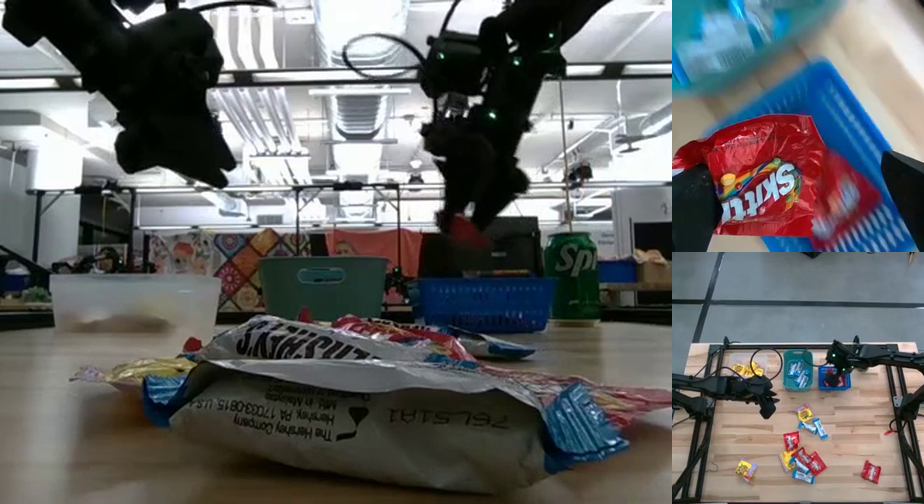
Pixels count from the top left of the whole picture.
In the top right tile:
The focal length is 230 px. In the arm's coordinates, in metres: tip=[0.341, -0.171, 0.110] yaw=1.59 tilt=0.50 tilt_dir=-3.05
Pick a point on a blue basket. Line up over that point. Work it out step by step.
Blue basket: pixel (875, 140)
Spot straight below the gripper: (813, 164)
Offset right in the image ≈ 0.050 m
Offset up in the image ≈ 0.016 m
Image right, in the arm's axes = (cos(yaw), sin(yaw)) = (cos(1.59), sin(1.59)) = (-0.019, 1.000)
Image up, in the arm's axes = (-sin(yaw), cos(yaw)) = (-1.000, -0.019)
Move = offset right · image right + offset up · image up = 0.050 · (-0.019, 1.000) + 0.016 · (-1.000, -0.019) = (-0.017, 0.050) m
New position = tip + move = (0.341, -0.171) + (-0.017, 0.050) = (0.324, -0.121) m
Distance to move = √((-0.017)² + 0.050²) = 0.053 m
Lined up before the move (within 0.02 m)? 0.053 ≥ 0.02, so no
